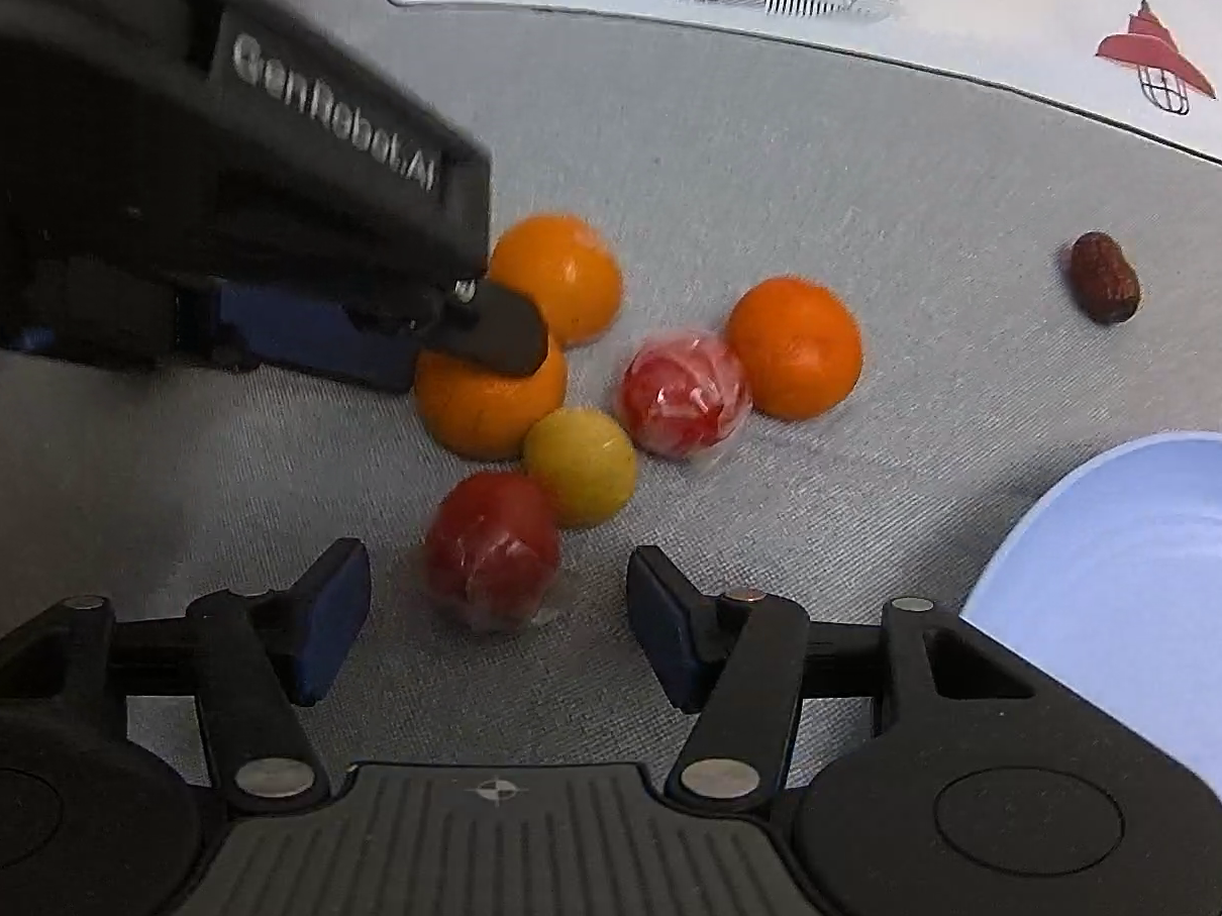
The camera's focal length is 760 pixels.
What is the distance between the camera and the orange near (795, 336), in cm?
17.8 centimeters.
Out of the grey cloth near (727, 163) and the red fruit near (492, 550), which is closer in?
The red fruit.
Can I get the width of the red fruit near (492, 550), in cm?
2.9 centimeters.
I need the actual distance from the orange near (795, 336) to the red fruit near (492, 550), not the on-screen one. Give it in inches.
3.6 inches.
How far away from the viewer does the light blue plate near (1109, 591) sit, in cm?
13.7 centimeters.
